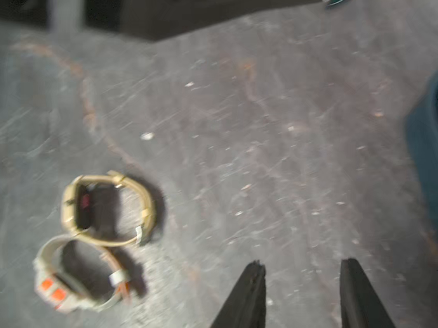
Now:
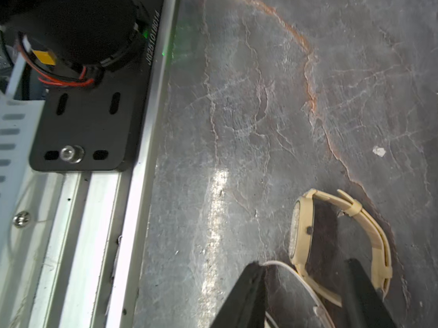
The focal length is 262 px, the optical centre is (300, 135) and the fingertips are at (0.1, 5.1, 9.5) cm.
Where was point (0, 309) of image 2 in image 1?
out of view
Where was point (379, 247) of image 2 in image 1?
[140, 199]
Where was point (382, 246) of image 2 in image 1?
[140, 198]
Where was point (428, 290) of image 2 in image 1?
[189, 216]
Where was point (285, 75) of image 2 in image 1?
[65, 100]
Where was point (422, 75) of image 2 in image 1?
[175, 74]
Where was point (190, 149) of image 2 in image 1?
out of view
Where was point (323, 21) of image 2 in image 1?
[93, 50]
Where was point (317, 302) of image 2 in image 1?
[102, 251]
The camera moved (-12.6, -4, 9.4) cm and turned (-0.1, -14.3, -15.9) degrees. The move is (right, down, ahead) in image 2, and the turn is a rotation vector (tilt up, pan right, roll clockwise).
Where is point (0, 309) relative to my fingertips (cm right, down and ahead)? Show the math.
Same point in image 1: out of view, so can't triangulate
Depth ≈ 16.0 cm
Right of the camera ≈ -18.4 cm
Down from the camera ≈ 10.0 cm
Offset = (right, down, depth) − fingertips = (-18.4, 10.0, 16.0) − (0.1, 5.1, 9.5) = (-18.5, 4.9, 6.5) cm
Between the fingers? no
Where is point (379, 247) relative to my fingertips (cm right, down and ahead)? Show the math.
Same point in image 1: (140, 199)
Lens distortion: small
Without the rotation = (140, 199) rotated by (0.1, 14.3, 15.9) degrees = (209, 159)
Disparity in x = 209 − 379 = -170 px
Pixels from centre = 209 − 300 = -91 px
Depth = (focal length × move right − pixels from centre × move ahead) ÷ disparity = (262 × (-12.6) − (-91) × 9.4) ÷ (-170) = (-3301.2 − (-855.4)) ÷ (-170) = -2445.8 ÷ (-170) = 14.4 cm
Right of the camera ≈ 4.3 cm
Down from the camera ≈ 5.7 cm
Offset = (right, down, depth) − fingertips = (4.3, 5.7, 14.4) − (0.1, 5.1, 9.5) = (4.2, 0.6, 4.9) cm
Between the fingers? no
